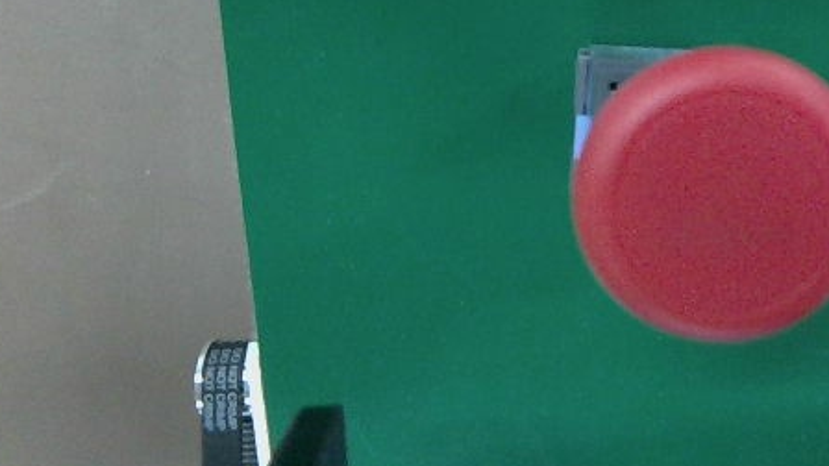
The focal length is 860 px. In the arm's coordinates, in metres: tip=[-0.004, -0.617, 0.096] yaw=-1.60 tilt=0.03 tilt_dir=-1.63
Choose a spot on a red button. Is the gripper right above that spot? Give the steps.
Red button: pixel (726, 178)
Going straight down, the gripper lands at: (589, 357)
Offset right in the image ≈ 0.020 m
Offset up in the image ≈ 0.047 m
Image right, in the arm's axes = (cos(yaw), sin(yaw)) = (cos(-1.60), sin(-1.60)) = (-0.029, -1.000)
Image up, in the arm's axes = (-sin(yaw), cos(yaw)) = (1.000, -0.029)
Move = offset right · image right + offset up · image up = 0.020 · (-0.029, -1.000) + 0.047 · (1.000, -0.029) = (0.046, -0.021) m
New position = tip + move = (-0.004, -0.617) + (0.046, -0.021) = (0.042, -0.638) m
Length of the move = √(0.046² + (-0.021)²) = 0.051 m
Lined up (within 0.02 m)? 0.051 ≥ 0.02, so no
